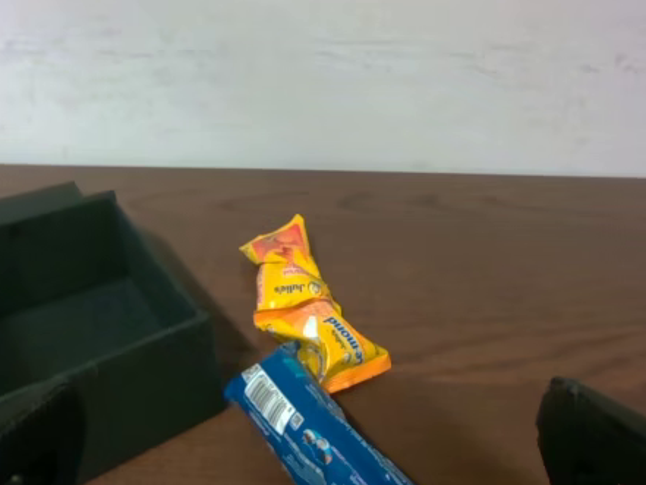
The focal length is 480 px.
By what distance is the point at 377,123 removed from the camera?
1.950ft

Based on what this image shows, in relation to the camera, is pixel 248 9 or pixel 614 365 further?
pixel 248 9

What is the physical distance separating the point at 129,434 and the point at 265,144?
431 millimetres

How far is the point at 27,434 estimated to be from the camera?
77 millimetres

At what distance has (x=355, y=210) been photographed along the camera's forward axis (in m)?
0.53

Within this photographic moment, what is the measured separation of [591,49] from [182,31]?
0.47 meters

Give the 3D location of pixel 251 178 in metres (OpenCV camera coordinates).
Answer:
(-0.091, -0.082, 0.600)

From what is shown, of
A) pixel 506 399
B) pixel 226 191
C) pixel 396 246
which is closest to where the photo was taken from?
pixel 506 399

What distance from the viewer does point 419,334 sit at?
14.13 inches

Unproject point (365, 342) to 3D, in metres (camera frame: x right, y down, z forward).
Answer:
(0.027, 0.065, 0.311)

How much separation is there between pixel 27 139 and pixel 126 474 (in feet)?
1.77

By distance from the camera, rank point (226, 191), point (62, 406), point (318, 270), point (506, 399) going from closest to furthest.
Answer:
point (62, 406), point (506, 399), point (318, 270), point (226, 191)

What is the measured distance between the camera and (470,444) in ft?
0.92

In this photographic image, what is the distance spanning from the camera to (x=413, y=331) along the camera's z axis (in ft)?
1.18

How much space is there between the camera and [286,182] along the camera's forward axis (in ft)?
1.93

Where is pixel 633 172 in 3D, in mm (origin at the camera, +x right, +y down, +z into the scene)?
(393, -89, 612)

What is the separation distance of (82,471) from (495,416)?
0.786ft

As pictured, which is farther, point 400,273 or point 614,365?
point 400,273

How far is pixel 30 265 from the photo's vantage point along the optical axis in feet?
1.16

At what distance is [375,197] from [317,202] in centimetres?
6.9

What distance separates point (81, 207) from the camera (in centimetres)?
35.7

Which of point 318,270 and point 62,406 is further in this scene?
point 318,270

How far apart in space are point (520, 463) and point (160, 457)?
203mm
